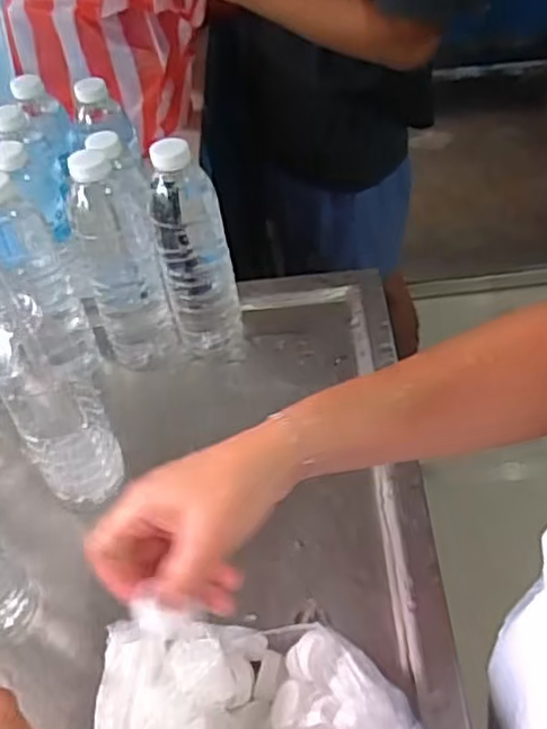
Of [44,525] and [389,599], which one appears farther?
[44,525]

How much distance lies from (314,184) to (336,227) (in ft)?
0.36

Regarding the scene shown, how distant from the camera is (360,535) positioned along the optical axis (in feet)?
1.90

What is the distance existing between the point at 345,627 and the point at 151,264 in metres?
0.34

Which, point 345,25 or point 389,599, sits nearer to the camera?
point 389,599

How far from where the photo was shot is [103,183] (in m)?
0.60

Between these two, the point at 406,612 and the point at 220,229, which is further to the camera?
the point at 220,229

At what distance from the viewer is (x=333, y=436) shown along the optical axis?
16.54 inches

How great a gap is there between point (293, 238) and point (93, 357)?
0.61m

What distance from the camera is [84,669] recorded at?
21.25 inches

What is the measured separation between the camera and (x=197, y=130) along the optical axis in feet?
3.54

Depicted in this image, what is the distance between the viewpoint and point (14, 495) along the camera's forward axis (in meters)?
0.67

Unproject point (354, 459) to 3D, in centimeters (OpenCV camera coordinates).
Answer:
(4.9, 5.6, 43.6)

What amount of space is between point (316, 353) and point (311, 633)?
0.29m

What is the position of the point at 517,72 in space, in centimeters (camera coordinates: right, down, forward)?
(85.7, -102.4, 248.9)

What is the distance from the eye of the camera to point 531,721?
39.0cm

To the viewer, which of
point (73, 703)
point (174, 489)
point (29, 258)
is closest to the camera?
point (174, 489)

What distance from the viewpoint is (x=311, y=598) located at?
0.55 meters

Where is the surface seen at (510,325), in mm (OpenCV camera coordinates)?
(147, -25, 445)

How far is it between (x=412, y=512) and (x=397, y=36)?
1.841 ft

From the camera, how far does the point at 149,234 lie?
64.7cm

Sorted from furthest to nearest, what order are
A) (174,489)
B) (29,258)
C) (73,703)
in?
(29,258) → (73,703) → (174,489)

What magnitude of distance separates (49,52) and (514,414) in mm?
772
